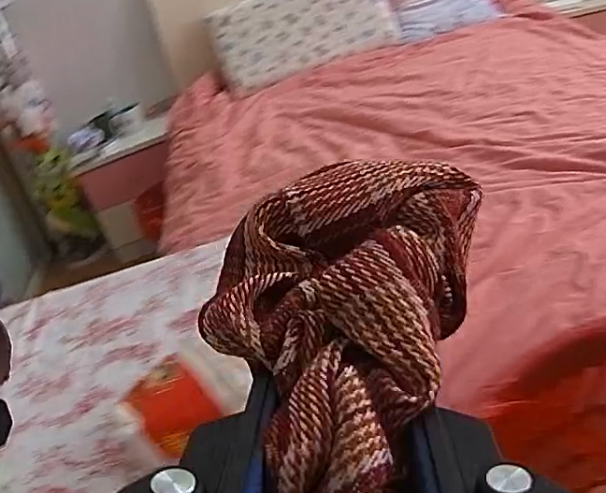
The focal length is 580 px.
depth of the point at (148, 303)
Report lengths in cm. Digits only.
51.6
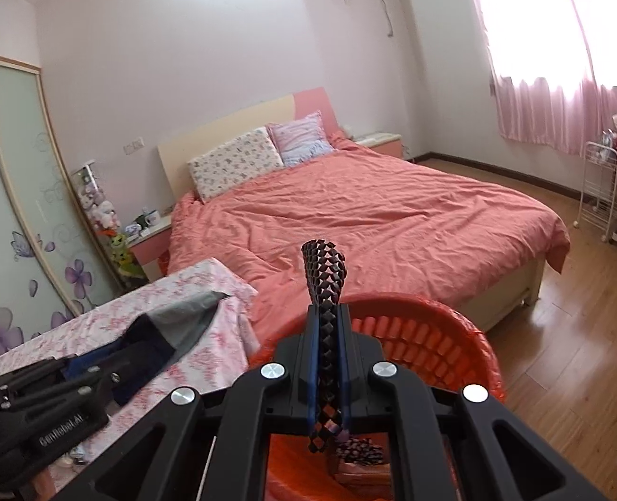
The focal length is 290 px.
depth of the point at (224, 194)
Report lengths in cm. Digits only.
197.1
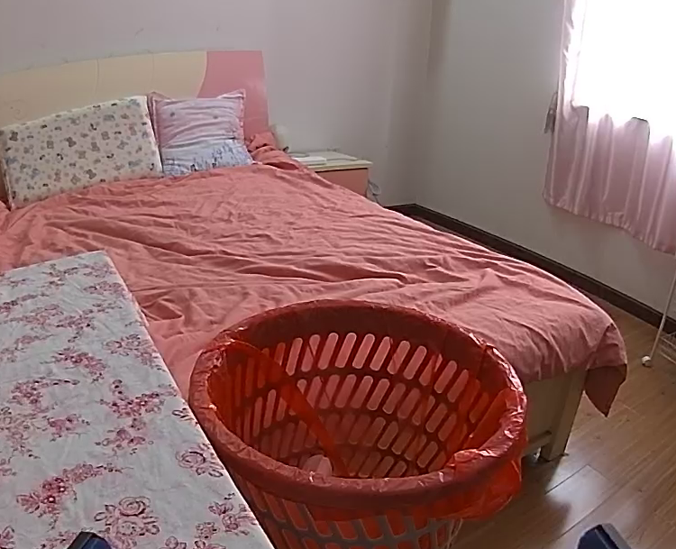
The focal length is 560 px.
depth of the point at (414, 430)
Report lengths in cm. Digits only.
57.5
